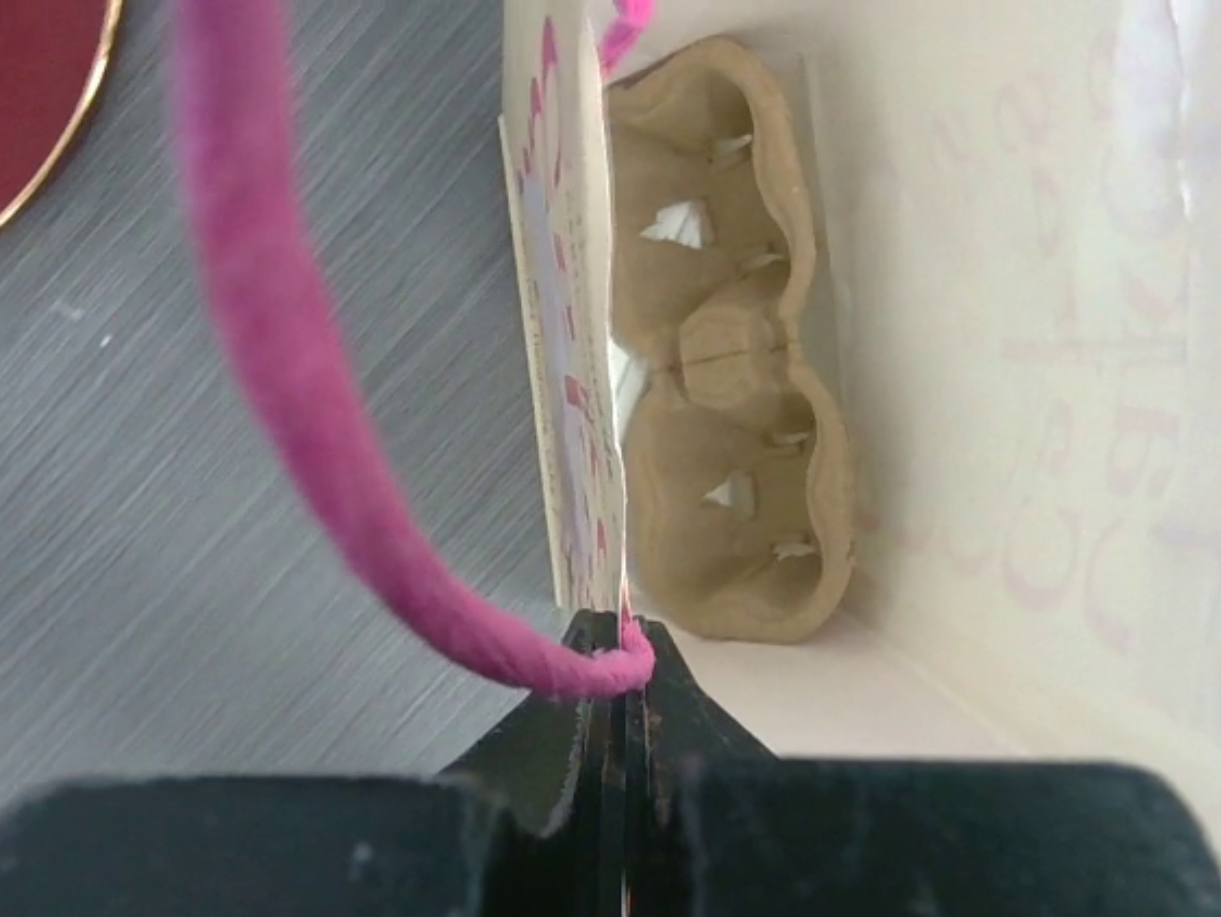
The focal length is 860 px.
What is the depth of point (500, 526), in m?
0.38
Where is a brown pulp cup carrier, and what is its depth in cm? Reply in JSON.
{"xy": [737, 450], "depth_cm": 34.6}
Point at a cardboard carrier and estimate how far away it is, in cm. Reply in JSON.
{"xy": [930, 303], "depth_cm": 27.3}
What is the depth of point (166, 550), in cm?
36.2
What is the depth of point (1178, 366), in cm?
19.0
